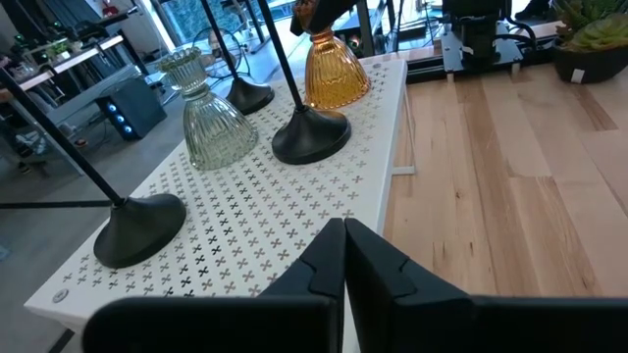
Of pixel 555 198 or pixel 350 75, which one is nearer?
pixel 350 75

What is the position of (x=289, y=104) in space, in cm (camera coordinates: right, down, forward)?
(-2.9, -8.2, 34.8)

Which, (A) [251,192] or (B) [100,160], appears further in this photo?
(B) [100,160]

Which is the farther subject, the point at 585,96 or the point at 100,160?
the point at 100,160

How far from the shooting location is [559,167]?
0.380 metres

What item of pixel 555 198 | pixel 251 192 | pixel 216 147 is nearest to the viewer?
pixel 251 192

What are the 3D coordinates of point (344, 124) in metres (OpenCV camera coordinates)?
(0.024, -0.047, 0.266)

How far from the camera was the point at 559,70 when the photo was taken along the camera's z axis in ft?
1.659

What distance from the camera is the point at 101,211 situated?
2250mm

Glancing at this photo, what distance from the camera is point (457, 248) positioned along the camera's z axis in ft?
1.104

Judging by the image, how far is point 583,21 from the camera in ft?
1.540

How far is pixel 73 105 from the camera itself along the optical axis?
2.854 metres

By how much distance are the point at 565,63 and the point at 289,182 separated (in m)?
0.505

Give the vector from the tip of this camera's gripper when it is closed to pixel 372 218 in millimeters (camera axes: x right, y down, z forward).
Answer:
(23, 4, 79)

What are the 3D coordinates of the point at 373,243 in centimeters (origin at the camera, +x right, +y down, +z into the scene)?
(1.5, 1.7, 8.4)

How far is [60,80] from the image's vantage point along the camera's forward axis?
9.728 ft

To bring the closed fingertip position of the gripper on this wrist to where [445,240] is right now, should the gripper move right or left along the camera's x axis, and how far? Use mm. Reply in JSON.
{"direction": "right", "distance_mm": 132}

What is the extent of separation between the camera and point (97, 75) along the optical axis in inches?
125.77

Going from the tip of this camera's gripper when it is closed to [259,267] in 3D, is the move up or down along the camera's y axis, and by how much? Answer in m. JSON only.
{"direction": "down", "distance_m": 0.033}

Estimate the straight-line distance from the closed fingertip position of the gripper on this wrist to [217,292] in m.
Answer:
0.108

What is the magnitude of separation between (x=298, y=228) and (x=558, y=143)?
0.393 m

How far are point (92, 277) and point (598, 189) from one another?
0.481m

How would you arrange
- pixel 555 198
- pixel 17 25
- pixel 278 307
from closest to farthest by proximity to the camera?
1. pixel 278 307
2. pixel 555 198
3. pixel 17 25

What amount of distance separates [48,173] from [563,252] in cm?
397.9

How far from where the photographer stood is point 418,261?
339mm

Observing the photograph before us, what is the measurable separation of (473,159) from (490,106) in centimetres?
14.2

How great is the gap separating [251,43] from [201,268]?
4.458 metres
